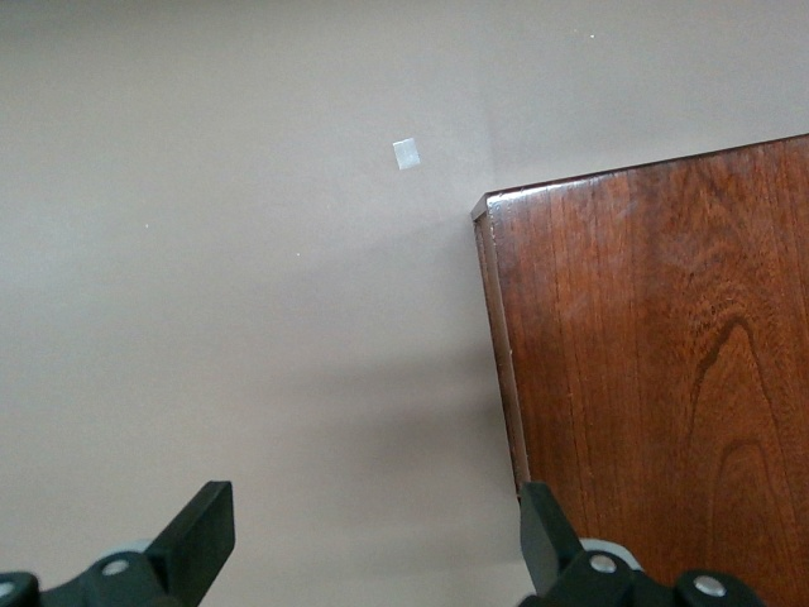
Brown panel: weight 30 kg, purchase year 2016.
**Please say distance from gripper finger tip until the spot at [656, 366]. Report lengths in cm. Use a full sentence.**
Distance from the claw tips to the spot at [656, 366] is estimated at 25.8 centimeters.

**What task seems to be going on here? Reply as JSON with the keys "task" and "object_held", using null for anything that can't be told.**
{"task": null, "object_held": null}

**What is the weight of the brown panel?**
The brown panel weighs 30 kg.

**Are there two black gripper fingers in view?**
Yes, two black gripper fingers can be seen along the bottom edge.

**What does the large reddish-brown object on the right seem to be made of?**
Wood or wood veneer

